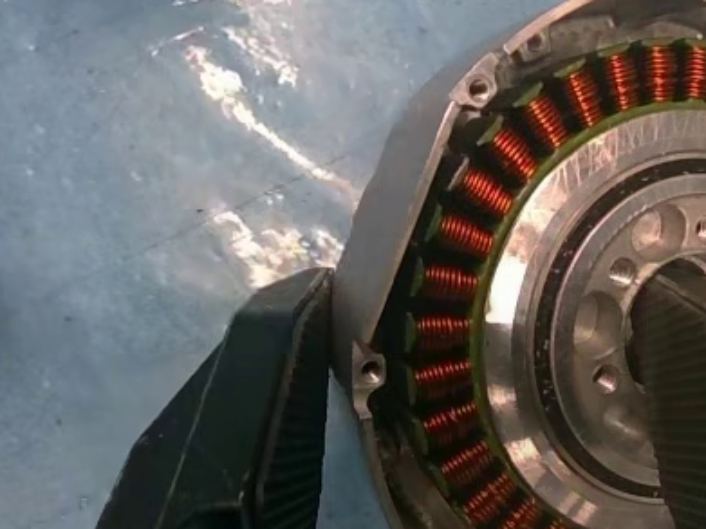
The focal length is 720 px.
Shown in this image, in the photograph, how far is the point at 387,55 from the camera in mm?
144

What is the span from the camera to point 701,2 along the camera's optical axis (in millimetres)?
98

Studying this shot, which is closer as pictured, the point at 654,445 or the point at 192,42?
the point at 654,445

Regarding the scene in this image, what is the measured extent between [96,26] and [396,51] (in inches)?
2.36

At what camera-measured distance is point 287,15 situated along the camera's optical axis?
0.144 m

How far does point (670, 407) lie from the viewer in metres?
0.082

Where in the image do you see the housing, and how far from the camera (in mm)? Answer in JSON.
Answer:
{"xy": [652, 300], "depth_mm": 87}

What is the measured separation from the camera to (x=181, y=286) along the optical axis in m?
0.135

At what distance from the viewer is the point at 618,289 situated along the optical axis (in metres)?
0.092

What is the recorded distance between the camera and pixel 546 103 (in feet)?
0.297

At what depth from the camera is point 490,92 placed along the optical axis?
0.305 feet

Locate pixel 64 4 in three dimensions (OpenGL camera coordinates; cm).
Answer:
(-5.7, 5.2, -14.2)

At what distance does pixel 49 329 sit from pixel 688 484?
0.107m

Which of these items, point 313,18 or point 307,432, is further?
point 313,18

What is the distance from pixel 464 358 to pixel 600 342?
0.018 metres

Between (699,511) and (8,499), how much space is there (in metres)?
0.110

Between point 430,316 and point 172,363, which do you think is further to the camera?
point 172,363

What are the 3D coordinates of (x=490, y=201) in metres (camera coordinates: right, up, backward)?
(0.018, 0.008, -0.093)
